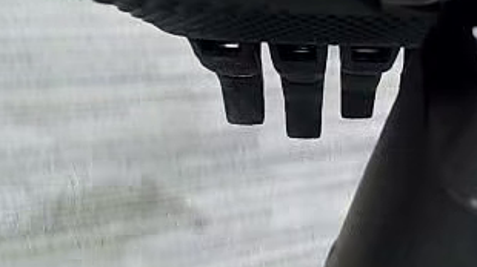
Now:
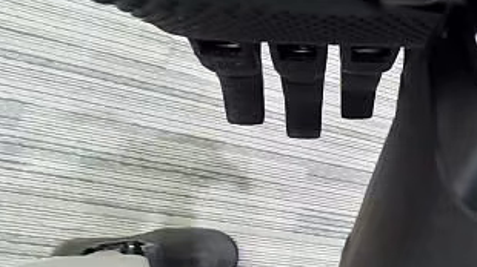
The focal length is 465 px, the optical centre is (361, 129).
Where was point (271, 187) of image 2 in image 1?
hidden
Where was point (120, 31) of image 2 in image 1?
hidden
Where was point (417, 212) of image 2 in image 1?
on the gripper
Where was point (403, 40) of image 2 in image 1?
on the gripper
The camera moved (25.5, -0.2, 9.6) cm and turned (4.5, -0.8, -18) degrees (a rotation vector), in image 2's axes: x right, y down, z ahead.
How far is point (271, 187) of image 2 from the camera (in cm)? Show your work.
Same point in image 1: hidden, so can't triangulate
Depth by eye ≈ 60.2 cm
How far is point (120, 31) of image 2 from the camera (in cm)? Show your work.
Same point in image 1: hidden, so can't triangulate
Depth by eye ≈ 56.3 cm
